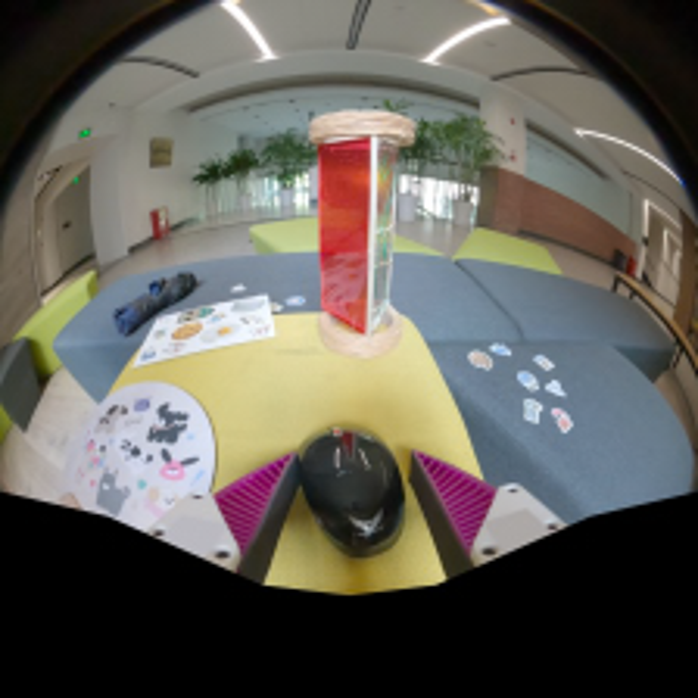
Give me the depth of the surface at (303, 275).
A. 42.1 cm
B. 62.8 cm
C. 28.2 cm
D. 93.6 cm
B
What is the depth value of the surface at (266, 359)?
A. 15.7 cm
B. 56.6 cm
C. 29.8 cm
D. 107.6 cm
C
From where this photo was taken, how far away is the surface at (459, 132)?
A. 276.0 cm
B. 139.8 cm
A
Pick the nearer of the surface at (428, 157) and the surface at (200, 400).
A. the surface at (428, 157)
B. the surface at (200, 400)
B
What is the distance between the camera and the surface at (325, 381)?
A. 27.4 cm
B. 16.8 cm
A
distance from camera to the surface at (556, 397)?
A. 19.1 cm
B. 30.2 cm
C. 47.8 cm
B
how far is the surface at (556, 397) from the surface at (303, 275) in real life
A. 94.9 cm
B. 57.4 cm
B
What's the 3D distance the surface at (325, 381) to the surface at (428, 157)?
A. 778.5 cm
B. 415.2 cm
B
